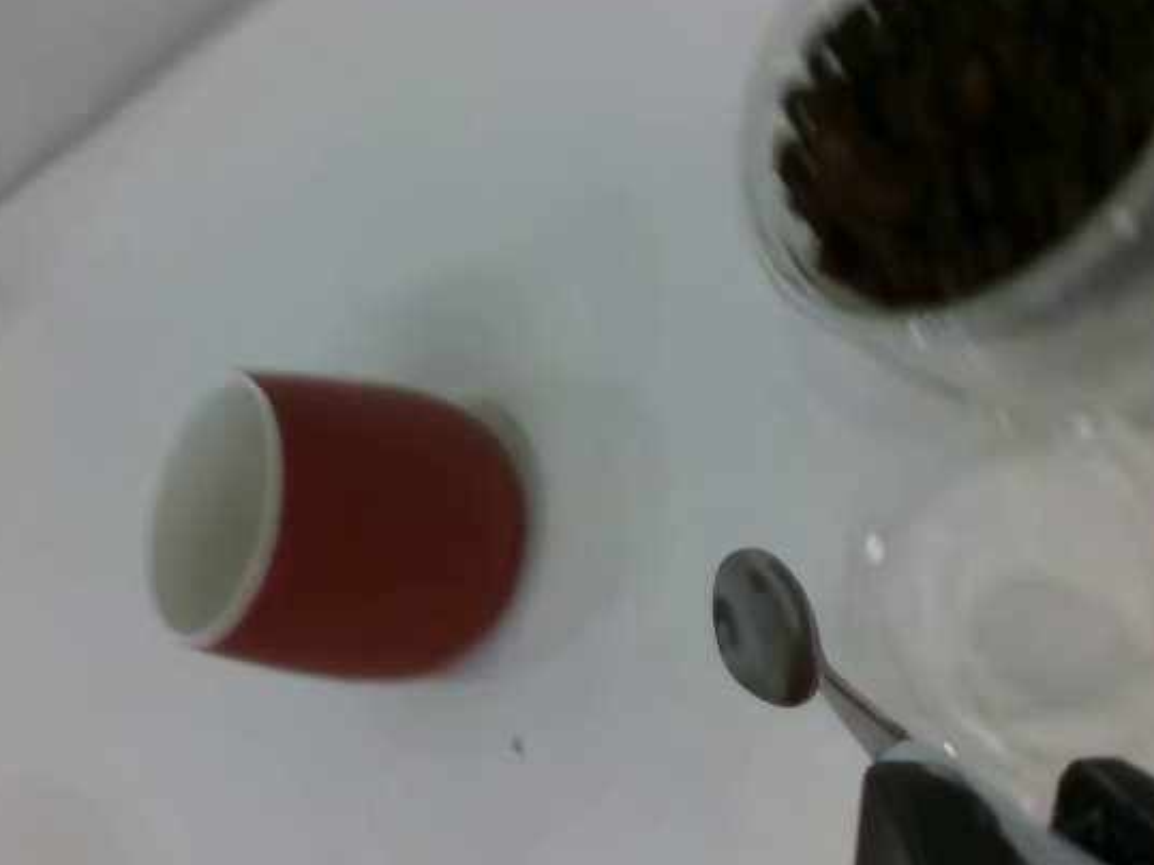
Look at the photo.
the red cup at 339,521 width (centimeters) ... 11
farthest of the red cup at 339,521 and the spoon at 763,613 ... red cup
